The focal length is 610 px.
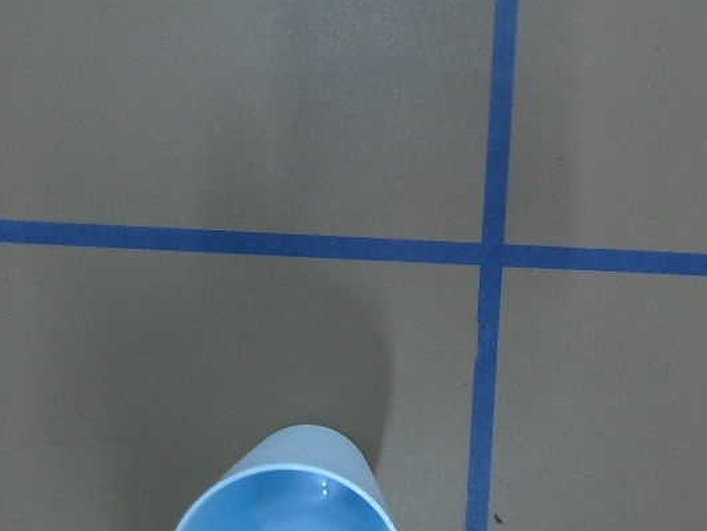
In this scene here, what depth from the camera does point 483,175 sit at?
0.887ft

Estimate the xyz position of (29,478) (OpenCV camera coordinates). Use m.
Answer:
(-0.145, 0.096, 0.274)

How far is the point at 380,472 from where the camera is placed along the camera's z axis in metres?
0.274

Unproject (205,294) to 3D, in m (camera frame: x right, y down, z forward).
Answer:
(-0.065, 0.013, 0.272)

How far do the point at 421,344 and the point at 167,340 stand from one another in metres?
0.113

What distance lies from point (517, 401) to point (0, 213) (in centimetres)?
24.4

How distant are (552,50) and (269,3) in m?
0.126

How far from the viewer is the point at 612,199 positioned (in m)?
0.270

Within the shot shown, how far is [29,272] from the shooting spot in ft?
0.892

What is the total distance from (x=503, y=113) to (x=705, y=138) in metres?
0.090

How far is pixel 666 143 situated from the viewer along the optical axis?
0.885 ft

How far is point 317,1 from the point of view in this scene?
10.62 inches

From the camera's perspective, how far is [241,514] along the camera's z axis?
25.4 centimetres

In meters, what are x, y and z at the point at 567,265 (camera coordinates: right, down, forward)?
(0.095, 0.000, 0.271)

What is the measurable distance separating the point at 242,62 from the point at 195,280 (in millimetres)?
98

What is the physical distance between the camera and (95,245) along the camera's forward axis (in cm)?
27.2

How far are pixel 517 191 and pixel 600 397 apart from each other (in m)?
0.100

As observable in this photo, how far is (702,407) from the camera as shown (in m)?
0.272
